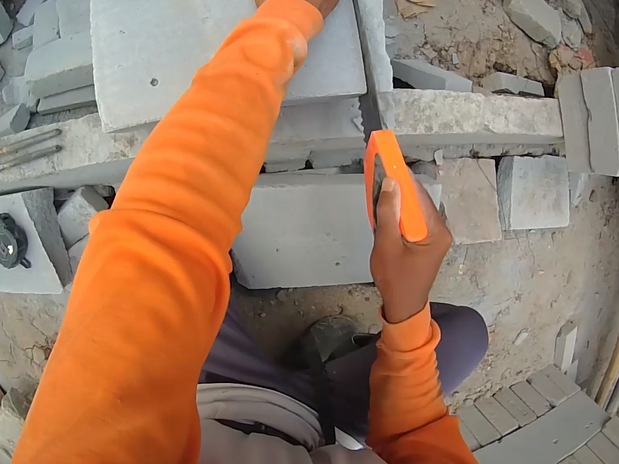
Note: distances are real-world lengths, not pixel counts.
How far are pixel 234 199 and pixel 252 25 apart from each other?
0.490ft

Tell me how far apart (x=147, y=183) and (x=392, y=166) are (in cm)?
22.8

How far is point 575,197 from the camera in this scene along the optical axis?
33.89 inches

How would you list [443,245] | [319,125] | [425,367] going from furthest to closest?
[319,125], [425,367], [443,245]

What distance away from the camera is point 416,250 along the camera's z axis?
299 millimetres

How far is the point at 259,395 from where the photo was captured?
46.6 centimetres

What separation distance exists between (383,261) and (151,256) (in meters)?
0.216

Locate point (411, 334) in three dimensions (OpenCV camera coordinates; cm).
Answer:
(10.6, 10.6, 32.5)

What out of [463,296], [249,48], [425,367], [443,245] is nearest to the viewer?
[249,48]

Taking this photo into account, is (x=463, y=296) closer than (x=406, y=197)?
No

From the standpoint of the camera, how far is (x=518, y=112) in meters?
0.506

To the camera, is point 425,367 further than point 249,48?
Yes

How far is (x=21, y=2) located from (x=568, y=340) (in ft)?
6.709

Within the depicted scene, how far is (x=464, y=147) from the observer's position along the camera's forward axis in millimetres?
705

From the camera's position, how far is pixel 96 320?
0.127 metres

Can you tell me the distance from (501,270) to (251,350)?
0.712 metres

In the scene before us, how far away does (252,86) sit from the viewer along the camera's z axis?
0.223 m

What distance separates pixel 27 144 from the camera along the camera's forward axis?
0.362 m

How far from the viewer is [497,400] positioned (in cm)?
93.1

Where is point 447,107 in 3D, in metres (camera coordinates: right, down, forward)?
(0.224, -0.195, 0.482)

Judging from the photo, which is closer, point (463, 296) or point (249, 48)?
point (249, 48)

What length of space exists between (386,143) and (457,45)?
2.057ft

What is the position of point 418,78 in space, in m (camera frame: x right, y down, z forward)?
(0.232, -0.314, 0.623)
